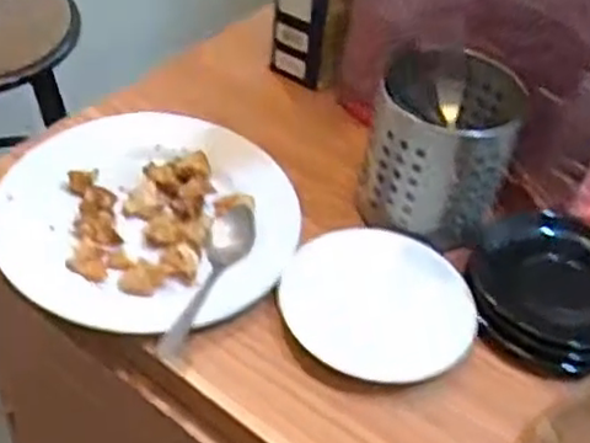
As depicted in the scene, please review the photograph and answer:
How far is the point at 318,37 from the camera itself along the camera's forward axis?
0.818m

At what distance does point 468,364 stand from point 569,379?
0.075 m

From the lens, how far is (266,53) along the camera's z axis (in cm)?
85.4

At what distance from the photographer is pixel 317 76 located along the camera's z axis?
2.769 feet

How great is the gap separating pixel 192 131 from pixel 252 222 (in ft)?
0.357

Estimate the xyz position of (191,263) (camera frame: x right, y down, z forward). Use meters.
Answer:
(-0.082, 0.033, 0.641)

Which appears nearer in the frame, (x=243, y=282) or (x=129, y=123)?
(x=243, y=282)

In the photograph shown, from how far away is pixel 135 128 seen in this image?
0.731 m

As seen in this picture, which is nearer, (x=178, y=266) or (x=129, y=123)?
(x=178, y=266)

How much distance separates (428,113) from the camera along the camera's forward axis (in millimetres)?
714

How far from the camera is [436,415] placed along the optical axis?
23.11 inches

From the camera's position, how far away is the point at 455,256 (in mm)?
679

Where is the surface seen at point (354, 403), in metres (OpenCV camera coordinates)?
(0.043, 0.130, 0.585)

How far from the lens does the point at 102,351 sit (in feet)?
2.062

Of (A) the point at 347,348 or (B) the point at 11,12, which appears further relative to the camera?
(B) the point at 11,12

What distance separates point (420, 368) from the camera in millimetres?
598

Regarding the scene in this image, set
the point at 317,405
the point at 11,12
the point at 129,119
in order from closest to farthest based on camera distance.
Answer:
the point at 317,405
the point at 129,119
the point at 11,12

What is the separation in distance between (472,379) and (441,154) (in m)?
0.173

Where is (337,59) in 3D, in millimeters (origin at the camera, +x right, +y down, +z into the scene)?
(42, -162, 822)

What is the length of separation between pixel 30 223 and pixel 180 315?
0.513 feet

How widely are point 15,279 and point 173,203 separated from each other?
153 millimetres

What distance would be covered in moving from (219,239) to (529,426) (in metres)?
0.277

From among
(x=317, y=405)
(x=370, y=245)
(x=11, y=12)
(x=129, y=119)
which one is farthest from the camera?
(x=11, y=12)
